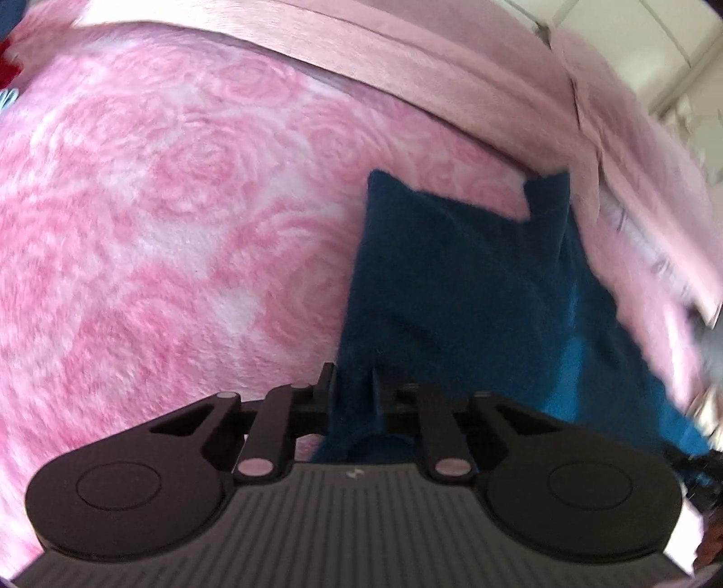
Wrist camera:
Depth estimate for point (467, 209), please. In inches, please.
9.4 in
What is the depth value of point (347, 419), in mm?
148 mm
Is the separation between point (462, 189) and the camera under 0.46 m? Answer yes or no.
yes
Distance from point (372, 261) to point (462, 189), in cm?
14.8 cm
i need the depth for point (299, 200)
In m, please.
0.217 m
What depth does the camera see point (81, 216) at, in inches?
6.1 in
